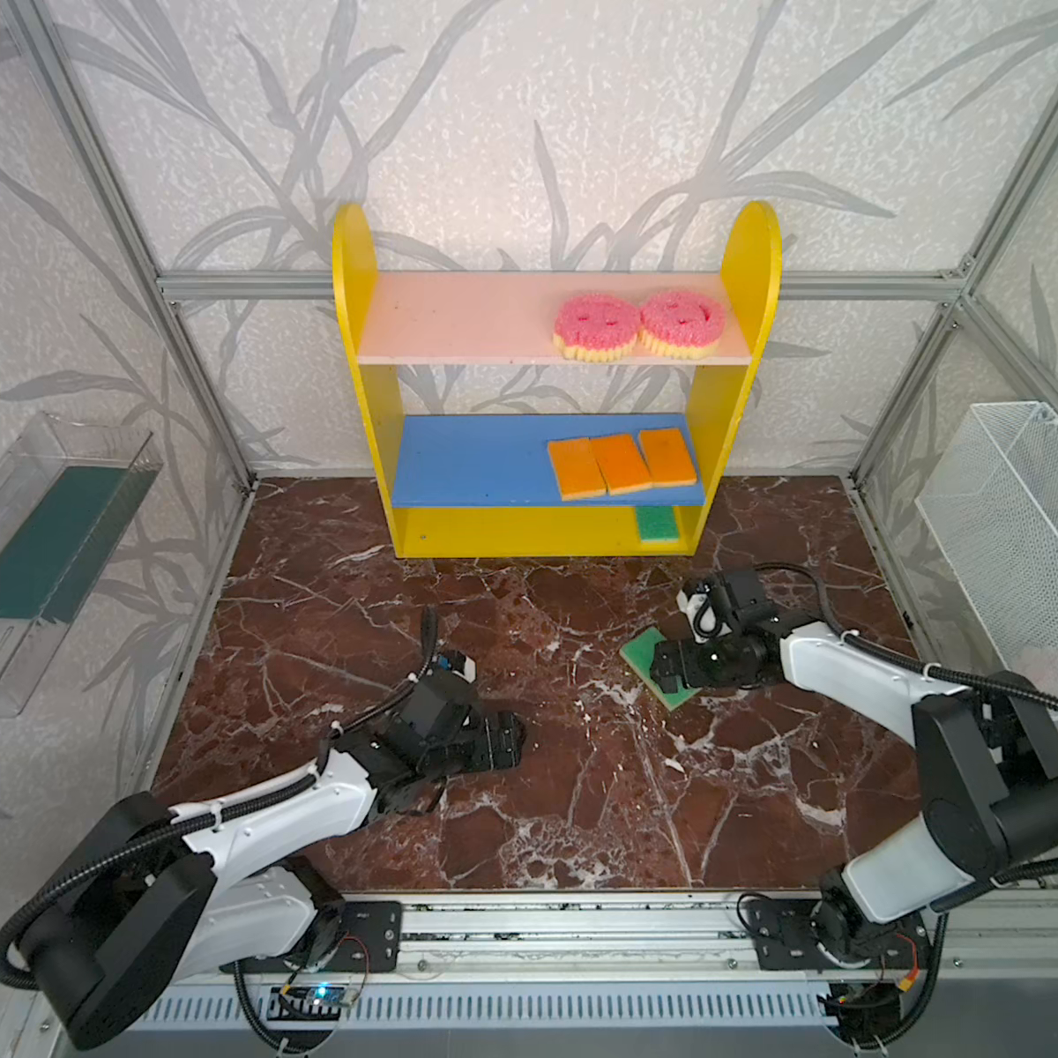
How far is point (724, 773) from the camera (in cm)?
87.9
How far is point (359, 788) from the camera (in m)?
0.58
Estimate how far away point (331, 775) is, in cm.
57.8
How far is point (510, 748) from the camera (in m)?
0.77
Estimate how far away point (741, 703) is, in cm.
94.4
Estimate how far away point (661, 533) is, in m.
1.11
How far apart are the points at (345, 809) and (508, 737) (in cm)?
24.5
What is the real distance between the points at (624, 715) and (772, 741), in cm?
20.8
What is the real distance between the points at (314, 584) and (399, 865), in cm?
47.0
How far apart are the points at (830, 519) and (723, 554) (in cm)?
22.4
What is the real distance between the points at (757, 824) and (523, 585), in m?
0.48
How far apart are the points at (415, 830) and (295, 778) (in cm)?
33.5
